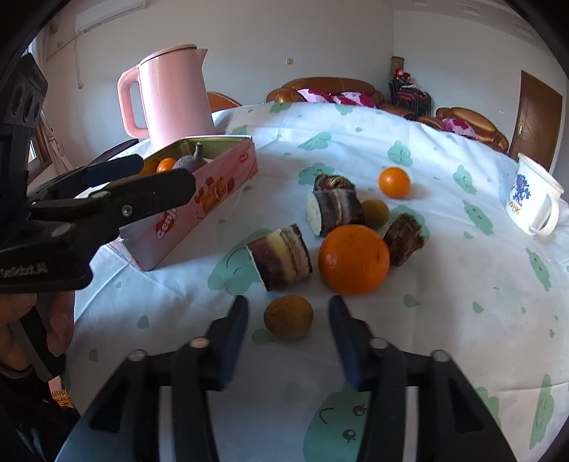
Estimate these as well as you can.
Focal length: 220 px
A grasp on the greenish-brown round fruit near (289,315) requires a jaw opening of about 2.7 centimetres.
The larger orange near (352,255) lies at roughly 12.4 centimetres from the camera.
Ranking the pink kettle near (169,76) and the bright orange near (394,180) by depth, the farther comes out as the pink kettle.
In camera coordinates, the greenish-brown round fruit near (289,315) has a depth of 10.9 centimetres.
